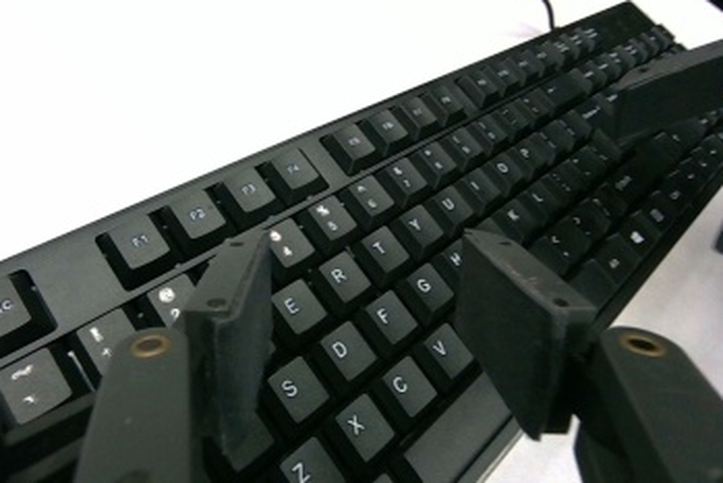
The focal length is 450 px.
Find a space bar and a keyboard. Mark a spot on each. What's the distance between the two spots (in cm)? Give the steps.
Space bar: pixel (438, 459), depth ≈ 12.8 cm
Keyboard: pixel (483, 152), depth ≈ 19.7 cm
Offset across the image ≈ 10.7 cm
Depth offset = 19.7 − 12.8 = 6.9 cm
Distance = √(offset across the image² + depth offset²) = √(10.7² + 6.9²) = 12.7 cm
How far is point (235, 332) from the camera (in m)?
0.073
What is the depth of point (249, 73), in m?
0.207
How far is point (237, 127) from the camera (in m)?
0.190
